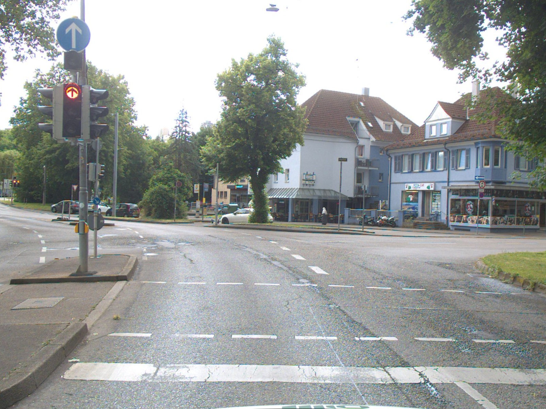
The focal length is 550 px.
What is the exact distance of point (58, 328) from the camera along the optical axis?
6.01 m

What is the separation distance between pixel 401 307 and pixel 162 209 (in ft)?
121

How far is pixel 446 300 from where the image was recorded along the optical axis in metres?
9.21

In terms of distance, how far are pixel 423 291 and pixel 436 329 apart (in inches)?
124

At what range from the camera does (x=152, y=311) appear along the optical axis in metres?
7.64

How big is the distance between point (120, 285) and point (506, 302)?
6596 mm

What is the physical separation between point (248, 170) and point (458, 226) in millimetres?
19585

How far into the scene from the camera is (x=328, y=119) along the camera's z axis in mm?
59785

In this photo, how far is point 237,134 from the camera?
3848cm

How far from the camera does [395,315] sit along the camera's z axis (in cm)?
771

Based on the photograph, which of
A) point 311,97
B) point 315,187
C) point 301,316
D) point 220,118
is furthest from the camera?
point 311,97

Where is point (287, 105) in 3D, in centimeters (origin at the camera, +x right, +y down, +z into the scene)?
(89, -598, 3476)

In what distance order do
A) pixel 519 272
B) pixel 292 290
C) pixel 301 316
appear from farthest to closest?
1. pixel 519 272
2. pixel 292 290
3. pixel 301 316

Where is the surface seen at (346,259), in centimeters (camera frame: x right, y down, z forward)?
(209, 150, 1562)

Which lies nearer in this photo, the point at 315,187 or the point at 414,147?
the point at 414,147

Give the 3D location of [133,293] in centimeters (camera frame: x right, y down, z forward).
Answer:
(-223, 137, 895)

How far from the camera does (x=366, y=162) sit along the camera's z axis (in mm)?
60192

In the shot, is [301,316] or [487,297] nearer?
[301,316]

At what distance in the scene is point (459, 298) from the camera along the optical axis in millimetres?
9334

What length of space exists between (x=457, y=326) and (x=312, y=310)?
6.48 feet

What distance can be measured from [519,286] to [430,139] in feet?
131

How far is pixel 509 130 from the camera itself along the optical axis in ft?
48.7
